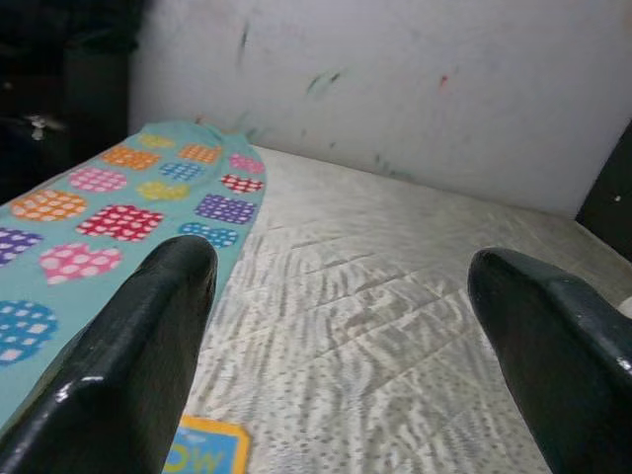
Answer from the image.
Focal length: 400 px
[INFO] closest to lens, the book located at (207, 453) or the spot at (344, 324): the book located at (207, 453)
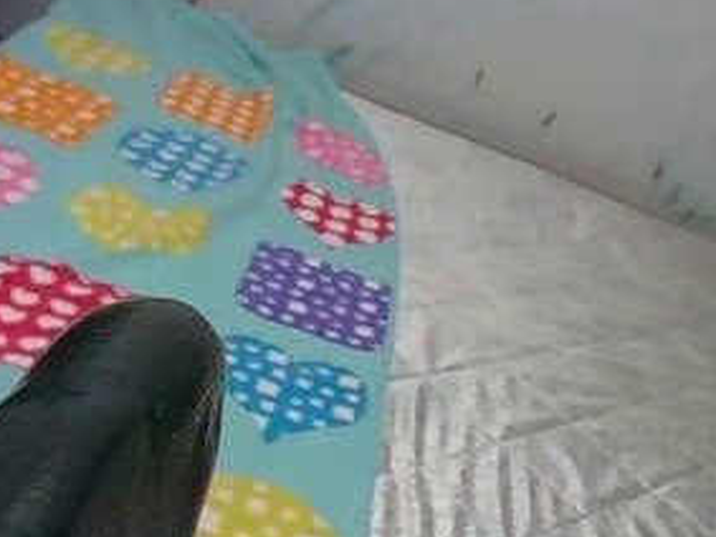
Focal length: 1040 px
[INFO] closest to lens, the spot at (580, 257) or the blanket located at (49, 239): the blanket located at (49, 239)
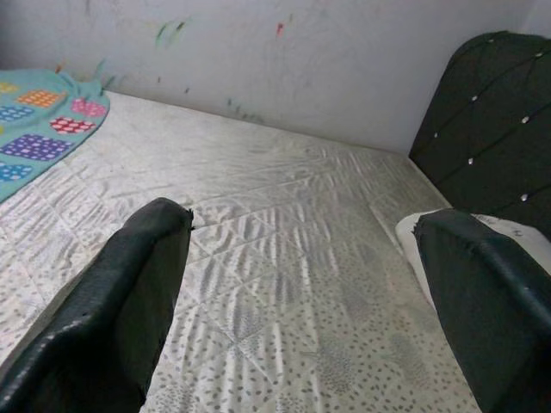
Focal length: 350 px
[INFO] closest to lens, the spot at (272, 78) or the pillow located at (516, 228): the pillow located at (516, 228)
